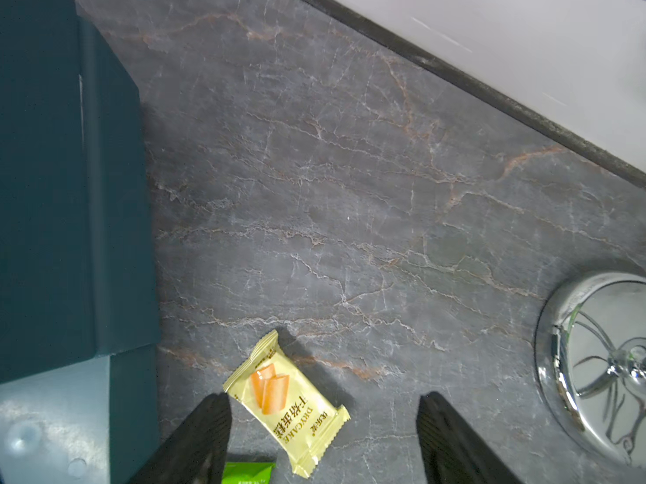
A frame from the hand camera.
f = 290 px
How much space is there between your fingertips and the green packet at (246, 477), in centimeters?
That's about 16.0 centimeters.
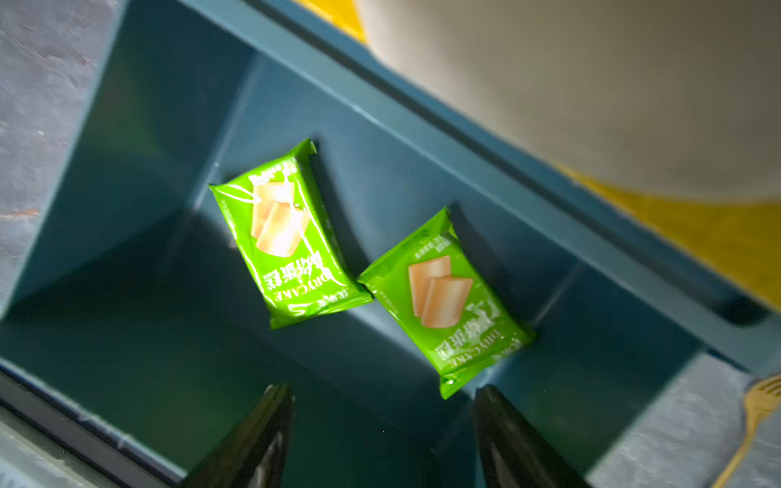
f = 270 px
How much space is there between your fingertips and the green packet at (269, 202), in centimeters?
That's about 12.7 centimeters.
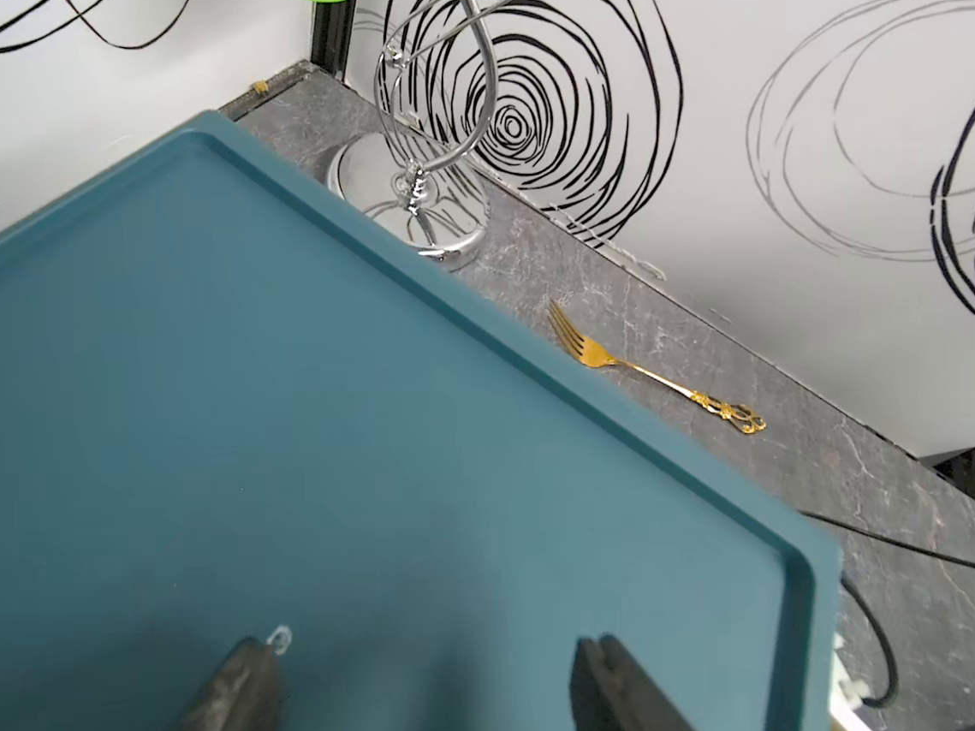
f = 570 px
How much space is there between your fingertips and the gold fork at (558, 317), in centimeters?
That's about 40.3 centimeters.
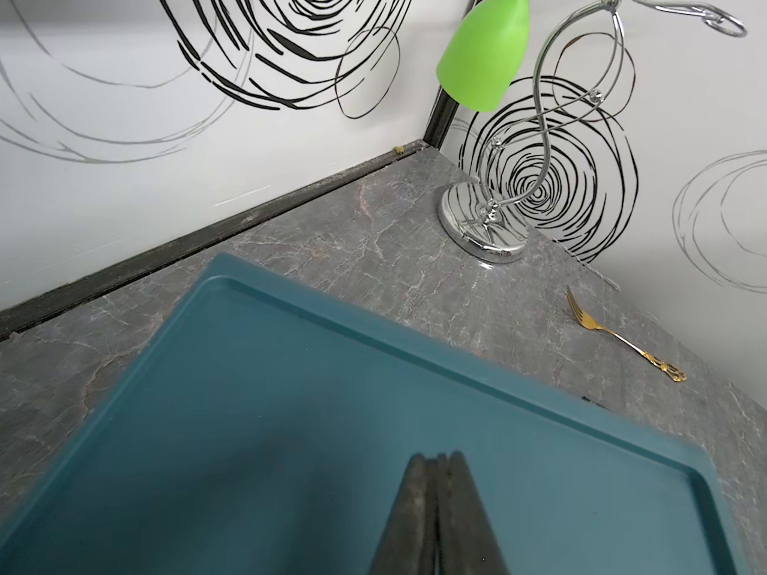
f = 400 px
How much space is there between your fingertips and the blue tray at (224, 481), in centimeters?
That's about 5.6 centimeters.
